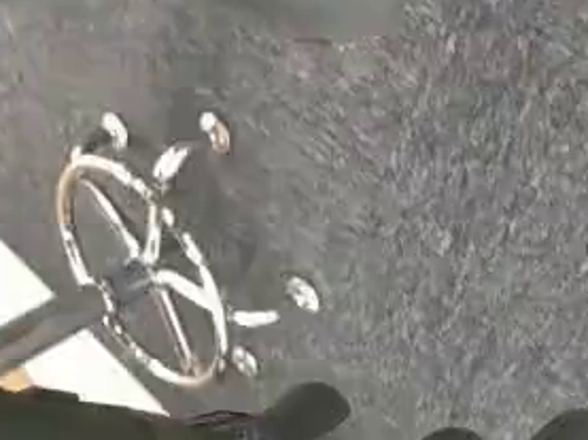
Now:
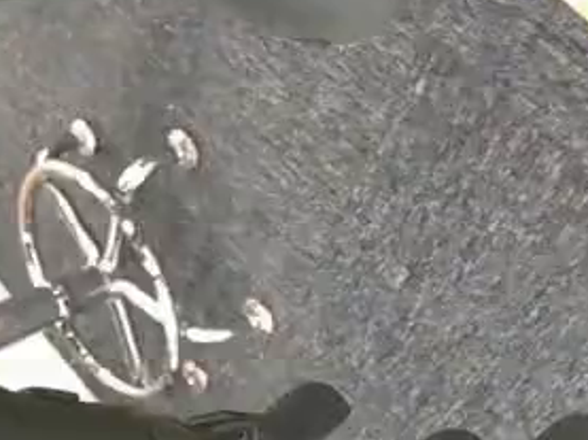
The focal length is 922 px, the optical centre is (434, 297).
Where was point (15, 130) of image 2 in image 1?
[48, 130]
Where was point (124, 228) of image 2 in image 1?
[163, 218]
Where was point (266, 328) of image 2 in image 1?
[313, 307]
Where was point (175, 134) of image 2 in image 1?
[206, 119]
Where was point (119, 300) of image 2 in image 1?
[164, 291]
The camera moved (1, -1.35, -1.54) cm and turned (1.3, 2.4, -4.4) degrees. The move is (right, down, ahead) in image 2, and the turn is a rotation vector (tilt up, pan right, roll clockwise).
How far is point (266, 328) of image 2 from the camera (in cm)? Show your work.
In image 1: (313, 307)
Lens distortion: small
Without the rotation = (313, 307) rotated by (-1.3, -2.4, 4.4) degrees = (272, 317)
Shift in y = 317 - 328 = -11 px
Pixels from centre = 317 - 297 = 20 px
Depth = (focal length × move down - pixels from centre × move ahead) / shift = (922 × (-1.35) - 20 × (-1.54)) / (-11) = (-1244.7 - (-30.8)) / (-11) = -1213.9 / (-11) = 110.4 cm
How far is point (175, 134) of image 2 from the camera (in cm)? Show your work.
In image 1: (206, 119)
Lens distortion: small
Without the rotation = (206, 119) rotated by (-1.3, -2.4, 4.4) degrees = (179, 120)
Shift in y = 120 - 134 = -14 px
Pixels from centre = 120 - 297 = -177 px
Depth = (focal length × move down - pixels from centre × move ahead) / shift = (922 × (-1.35) - (-177) × (-1.54)) / (-14) = (-1244.7 - 272.58) / (-14) = -1517.28 / (-14) = 108.4 cm
